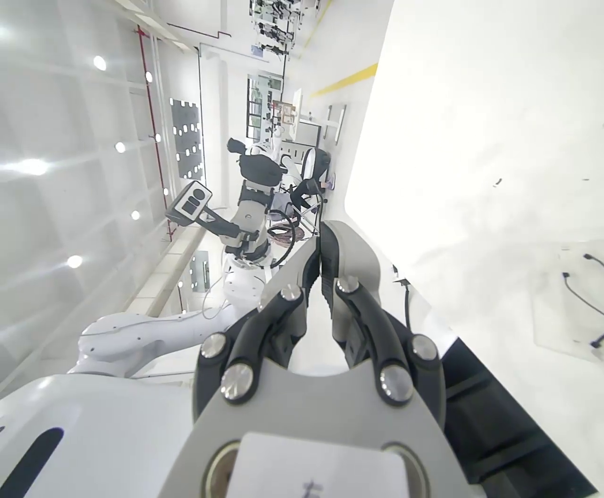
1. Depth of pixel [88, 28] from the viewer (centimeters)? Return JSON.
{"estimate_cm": 414.7}
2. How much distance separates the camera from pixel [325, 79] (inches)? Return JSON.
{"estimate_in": 133.7}
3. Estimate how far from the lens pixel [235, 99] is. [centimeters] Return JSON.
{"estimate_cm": 636.8}
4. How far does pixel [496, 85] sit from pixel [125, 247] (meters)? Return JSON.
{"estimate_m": 7.336}
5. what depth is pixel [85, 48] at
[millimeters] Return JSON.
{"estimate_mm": 4131}
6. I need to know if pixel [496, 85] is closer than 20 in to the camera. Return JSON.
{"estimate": true}
